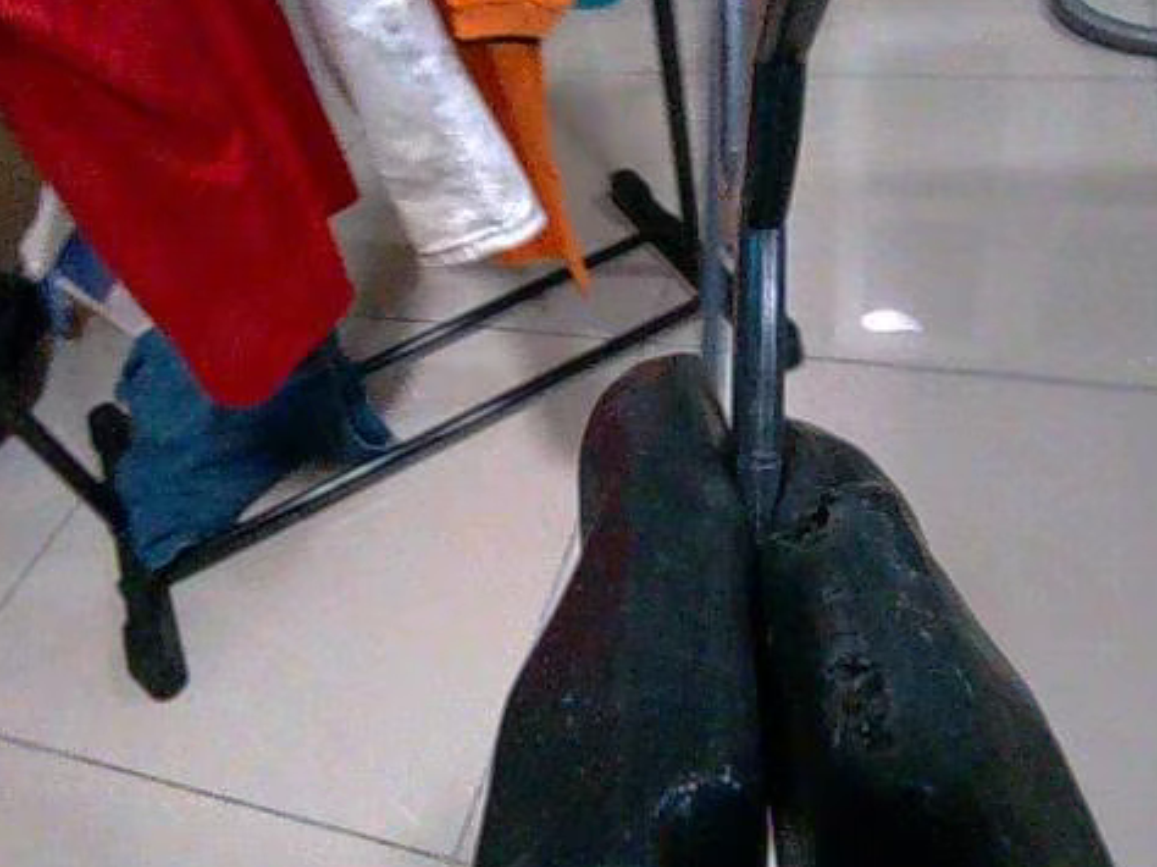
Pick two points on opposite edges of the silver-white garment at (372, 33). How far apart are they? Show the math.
True span ≈ 6.6 cm
Opposite edges: (329, 55), (430, 5)
Apparent span = sqrt((430 - 329)^2 + (55 - 5)^2) = 113 px
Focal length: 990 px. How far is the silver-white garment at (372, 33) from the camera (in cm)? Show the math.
Distance from the camera = focal length * true span / apparent span = 990 * 6.6 / 113 = 57.8 cm
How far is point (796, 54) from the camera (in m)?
0.07
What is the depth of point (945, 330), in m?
0.98
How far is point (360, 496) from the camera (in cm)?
96.9
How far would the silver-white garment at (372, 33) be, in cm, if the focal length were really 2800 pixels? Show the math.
Distance from the camera = focal length * true span / apparent span = 2800 * 6.6 / 113 = 163.5 cm
